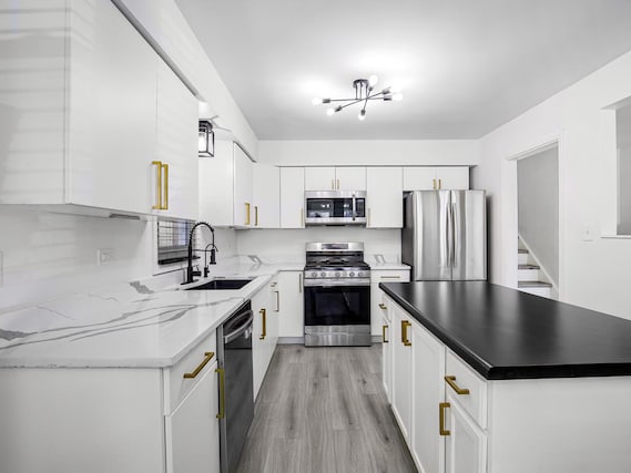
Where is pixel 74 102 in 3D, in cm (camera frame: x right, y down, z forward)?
(-73, -41, 102)

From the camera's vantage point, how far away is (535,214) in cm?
493

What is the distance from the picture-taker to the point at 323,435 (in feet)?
6.66

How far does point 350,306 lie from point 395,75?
2342 mm

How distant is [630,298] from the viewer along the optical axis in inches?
87.1

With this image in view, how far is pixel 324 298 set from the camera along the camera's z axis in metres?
3.71

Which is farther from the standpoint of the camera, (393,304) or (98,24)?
(393,304)

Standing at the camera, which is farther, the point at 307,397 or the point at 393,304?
the point at 307,397

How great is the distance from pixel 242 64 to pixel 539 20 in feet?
6.17

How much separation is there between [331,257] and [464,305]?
2774 millimetres

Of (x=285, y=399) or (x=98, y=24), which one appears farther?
(x=285, y=399)

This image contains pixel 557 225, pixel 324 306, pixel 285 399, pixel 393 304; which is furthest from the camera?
pixel 557 225

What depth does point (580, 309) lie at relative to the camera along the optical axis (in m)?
1.47

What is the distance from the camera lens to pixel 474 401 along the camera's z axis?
3.15ft

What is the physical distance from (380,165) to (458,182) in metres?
1.02

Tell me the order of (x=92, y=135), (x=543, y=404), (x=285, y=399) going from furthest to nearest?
(x=285, y=399) > (x=92, y=135) > (x=543, y=404)

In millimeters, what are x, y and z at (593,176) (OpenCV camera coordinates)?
(2149, -462, 2502)

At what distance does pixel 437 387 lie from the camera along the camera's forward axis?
4.11ft

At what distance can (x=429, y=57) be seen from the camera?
7.41 ft

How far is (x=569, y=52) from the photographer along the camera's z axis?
7.23ft

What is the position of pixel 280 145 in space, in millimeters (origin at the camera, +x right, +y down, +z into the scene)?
(-443, -1146, 4179)

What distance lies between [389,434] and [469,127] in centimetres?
326

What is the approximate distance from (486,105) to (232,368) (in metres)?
3.14
